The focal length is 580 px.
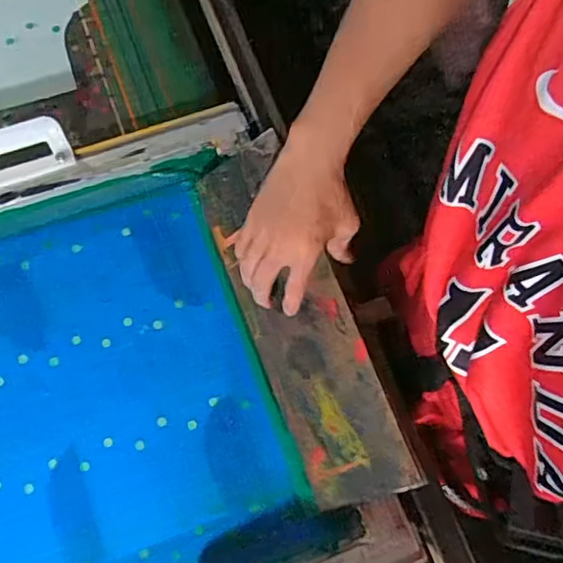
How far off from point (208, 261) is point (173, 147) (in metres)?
0.14

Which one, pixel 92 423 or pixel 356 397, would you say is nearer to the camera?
pixel 356 397

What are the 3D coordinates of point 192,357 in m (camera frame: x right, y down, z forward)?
(-0.095, 0.081, 0.614)

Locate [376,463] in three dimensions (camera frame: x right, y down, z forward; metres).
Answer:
(0.088, 0.169, 0.535)

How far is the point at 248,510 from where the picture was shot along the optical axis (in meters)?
0.58

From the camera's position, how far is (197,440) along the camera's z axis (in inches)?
23.32

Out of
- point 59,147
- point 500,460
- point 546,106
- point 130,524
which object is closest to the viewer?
point 546,106

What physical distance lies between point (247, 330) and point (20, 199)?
0.28m

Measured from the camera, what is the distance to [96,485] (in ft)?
1.90

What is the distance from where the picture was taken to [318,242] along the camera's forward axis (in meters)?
0.52

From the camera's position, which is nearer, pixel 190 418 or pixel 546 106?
pixel 546 106

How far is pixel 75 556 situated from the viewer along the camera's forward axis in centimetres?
55.9

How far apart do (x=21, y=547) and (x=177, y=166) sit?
0.43 meters

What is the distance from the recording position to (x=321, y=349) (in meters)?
0.56

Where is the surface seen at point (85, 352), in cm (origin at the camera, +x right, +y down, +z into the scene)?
(-20.7, 7.5, 61.1)

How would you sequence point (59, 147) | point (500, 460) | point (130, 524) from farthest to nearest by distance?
1. point (59, 147)
2. point (130, 524)
3. point (500, 460)

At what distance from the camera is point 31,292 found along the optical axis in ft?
2.05

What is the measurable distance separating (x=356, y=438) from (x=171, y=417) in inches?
7.60

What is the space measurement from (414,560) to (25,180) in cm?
56.0

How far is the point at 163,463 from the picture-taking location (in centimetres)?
58.6

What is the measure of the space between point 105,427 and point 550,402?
1.408 feet

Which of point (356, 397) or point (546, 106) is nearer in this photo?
point (546, 106)

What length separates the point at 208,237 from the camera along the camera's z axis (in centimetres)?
64.7
